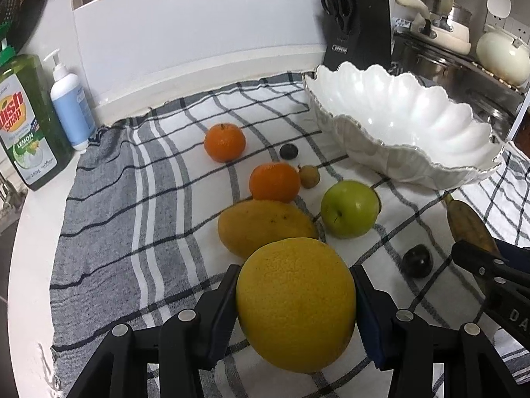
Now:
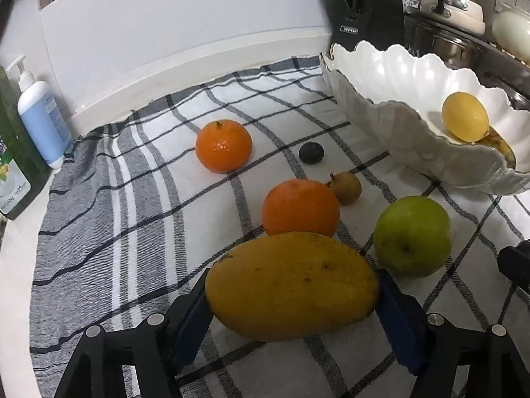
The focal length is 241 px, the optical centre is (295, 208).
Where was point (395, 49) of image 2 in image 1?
[373, 69]
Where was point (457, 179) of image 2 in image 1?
[398, 174]
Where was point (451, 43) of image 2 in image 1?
[433, 62]
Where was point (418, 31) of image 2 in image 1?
[407, 50]
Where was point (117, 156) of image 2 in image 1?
[138, 144]
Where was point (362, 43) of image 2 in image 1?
[344, 64]
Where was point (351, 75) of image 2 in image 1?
[331, 91]
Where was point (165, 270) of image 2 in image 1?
[175, 224]
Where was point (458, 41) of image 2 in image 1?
[441, 60]
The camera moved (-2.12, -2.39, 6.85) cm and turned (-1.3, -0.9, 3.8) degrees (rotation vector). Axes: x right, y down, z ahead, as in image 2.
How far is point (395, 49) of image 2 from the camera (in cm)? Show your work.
Same point in image 1: (373, 69)
Lens distortion: too large to triangulate
Depth by eye ≈ 27.8 cm
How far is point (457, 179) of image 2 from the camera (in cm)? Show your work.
Same point in image 1: (398, 174)
Lens distortion: too large to triangulate
Depth by eye ≈ 14.7 cm
